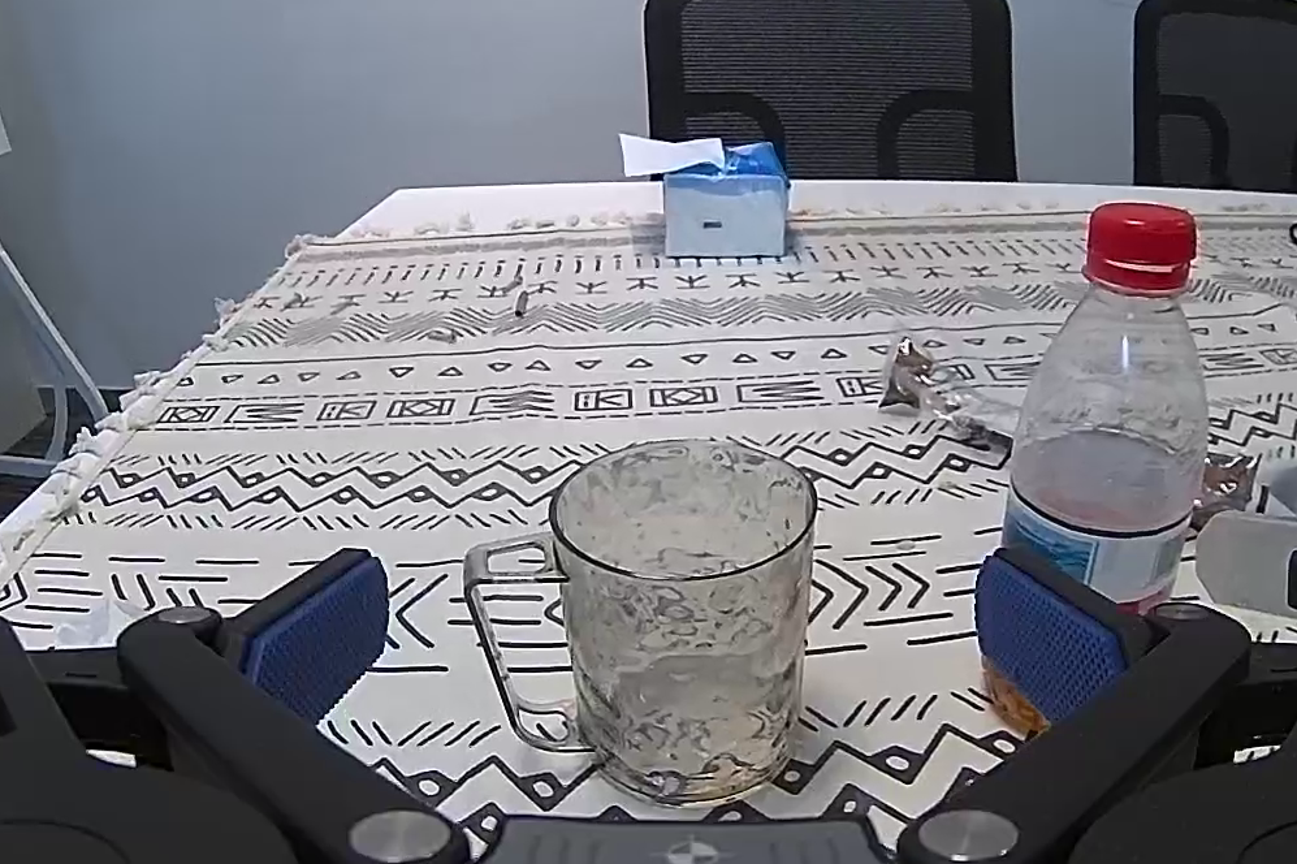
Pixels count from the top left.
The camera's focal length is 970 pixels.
What's the grasp width for the blue tissue box at (726, 208)? Answer: 99 mm
checking depth order, the blue tissue box at (726, 208) or the red cap nearer the camera? Answer: the red cap
need distance the blue tissue box at (726, 208) to the red cap at (1137, 243) Answer: 540 mm
